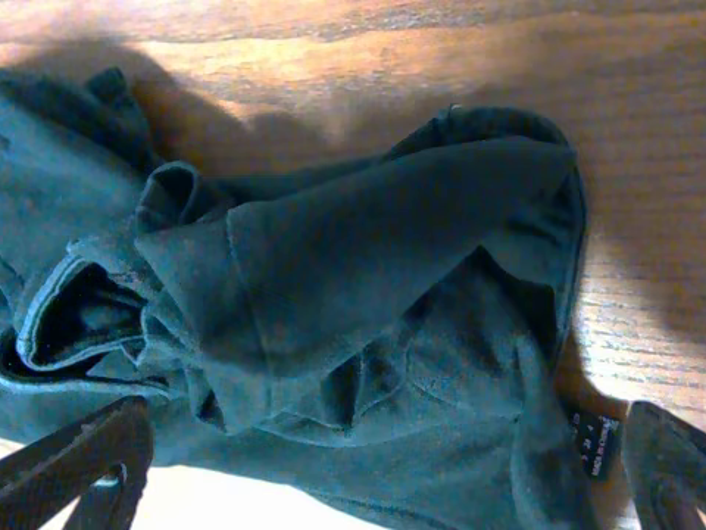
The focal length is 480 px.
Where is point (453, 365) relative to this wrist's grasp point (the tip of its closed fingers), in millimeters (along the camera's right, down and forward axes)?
(19, -9, 26)

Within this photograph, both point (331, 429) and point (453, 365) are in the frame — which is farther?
point (331, 429)

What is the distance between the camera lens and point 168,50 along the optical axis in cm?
17.4

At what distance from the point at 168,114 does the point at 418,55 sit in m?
0.10

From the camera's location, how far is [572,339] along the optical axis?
0.12 metres

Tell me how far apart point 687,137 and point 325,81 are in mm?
100

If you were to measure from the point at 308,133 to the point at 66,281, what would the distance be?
8.8 centimetres

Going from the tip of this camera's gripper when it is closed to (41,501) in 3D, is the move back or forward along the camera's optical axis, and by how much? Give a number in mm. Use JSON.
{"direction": "back", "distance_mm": 26}

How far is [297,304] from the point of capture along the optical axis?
0.11 meters

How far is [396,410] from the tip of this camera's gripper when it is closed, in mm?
38

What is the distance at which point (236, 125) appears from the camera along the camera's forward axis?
0.541 feet

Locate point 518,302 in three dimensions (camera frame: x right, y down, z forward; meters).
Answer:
(0.044, 0.010, 0.123)

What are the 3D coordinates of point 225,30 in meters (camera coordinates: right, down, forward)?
(-0.042, -0.079, 0.162)

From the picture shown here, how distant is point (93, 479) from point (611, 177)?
0.409 feet

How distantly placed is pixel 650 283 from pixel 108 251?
0.458 ft

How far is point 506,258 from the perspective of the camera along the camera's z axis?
0.396 feet

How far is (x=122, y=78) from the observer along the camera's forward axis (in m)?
0.18

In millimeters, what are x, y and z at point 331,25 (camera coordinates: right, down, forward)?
(-6, -72, 144)

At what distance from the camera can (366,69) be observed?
0.461 ft

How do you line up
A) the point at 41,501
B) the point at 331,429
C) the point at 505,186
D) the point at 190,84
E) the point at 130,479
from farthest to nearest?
the point at 190,84 > the point at 331,429 > the point at 505,186 > the point at 130,479 > the point at 41,501

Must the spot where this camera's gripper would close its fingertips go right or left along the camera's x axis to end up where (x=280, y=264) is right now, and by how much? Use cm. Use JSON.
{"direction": "left", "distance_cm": 2.3}

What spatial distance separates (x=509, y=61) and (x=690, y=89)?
0.141 feet

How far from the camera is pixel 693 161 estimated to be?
105mm

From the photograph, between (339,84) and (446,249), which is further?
(339,84)

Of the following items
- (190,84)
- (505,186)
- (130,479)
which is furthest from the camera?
(190,84)

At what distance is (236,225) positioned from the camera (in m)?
0.11

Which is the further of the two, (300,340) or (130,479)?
(300,340)
